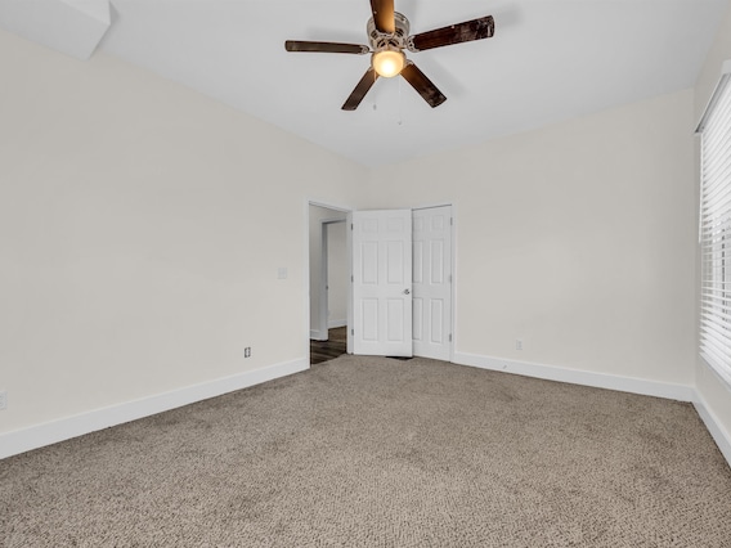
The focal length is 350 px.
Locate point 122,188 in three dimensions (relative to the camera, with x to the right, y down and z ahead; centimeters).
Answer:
(-188, -66, 279)

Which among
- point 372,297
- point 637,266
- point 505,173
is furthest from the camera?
point 372,297

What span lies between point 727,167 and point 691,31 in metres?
1.06

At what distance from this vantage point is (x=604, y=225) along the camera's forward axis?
3.38 metres

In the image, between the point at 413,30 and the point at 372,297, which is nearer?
the point at 413,30

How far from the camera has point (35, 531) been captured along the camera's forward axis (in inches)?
63.0

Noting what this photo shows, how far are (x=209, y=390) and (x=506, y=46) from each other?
374 centimetres

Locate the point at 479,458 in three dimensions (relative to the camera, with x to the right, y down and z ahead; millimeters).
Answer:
(703, 1133, 2121)

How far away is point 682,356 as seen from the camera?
300 centimetres

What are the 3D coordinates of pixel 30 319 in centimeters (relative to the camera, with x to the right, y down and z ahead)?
(-218, 30, 237)

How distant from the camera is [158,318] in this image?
9.81ft

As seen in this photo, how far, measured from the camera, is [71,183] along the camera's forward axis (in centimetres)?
255

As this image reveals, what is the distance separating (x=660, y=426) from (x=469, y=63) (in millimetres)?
3087

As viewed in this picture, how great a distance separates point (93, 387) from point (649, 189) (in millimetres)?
4910

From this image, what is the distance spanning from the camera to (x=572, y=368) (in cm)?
356

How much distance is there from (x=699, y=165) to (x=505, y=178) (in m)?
1.70

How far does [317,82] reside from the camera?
3.02 meters

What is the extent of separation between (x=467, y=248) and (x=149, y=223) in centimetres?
335

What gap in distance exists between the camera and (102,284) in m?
2.68

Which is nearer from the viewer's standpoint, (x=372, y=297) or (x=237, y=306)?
(x=237, y=306)

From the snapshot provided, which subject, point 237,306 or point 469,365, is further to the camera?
point 469,365

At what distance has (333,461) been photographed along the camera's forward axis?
213cm

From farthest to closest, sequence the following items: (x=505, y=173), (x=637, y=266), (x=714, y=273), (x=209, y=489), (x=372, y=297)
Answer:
(x=372, y=297) → (x=505, y=173) → (x=637, y=266) → (x=714, y=273) → (x=209, y=489)
